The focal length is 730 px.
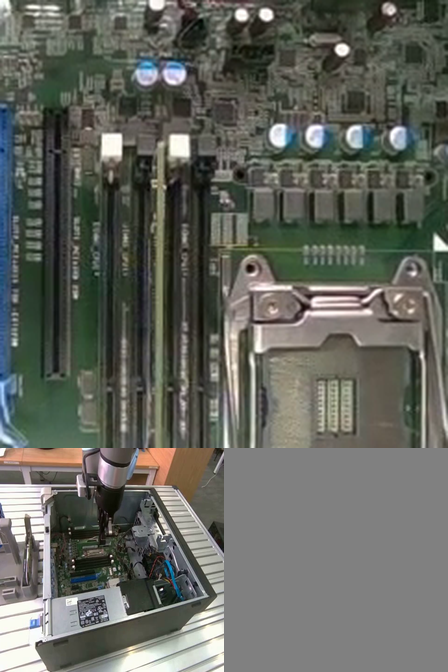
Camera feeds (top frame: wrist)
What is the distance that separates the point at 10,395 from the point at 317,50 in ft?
0.523

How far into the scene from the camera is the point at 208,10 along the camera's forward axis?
0.258m

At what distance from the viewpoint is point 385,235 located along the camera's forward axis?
264mm

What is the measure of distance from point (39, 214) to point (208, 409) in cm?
8.8

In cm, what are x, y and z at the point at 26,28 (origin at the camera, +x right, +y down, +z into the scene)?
(-6.8, -6.8, 24.7)

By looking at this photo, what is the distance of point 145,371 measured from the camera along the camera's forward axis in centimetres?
24.6

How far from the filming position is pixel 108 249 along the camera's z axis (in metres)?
0.246

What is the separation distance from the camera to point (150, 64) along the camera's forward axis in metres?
0.245

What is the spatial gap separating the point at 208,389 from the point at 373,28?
0.138 metres

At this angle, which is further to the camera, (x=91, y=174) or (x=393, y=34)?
(x=393, y=34)

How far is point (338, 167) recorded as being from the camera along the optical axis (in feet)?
0.861

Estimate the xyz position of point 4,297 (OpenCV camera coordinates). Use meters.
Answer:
(-0.073, 0.024, 0.235)

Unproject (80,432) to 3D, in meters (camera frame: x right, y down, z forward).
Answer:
(-0.049, 0.071, 0.242)

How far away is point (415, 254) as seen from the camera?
0.266m

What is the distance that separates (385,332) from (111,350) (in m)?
0.093

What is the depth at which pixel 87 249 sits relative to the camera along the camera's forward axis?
0.809 feet

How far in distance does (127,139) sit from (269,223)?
0.057 meters

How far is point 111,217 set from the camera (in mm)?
246

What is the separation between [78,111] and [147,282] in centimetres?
6.3

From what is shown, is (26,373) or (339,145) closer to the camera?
(26,373)

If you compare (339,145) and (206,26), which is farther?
(339,145)
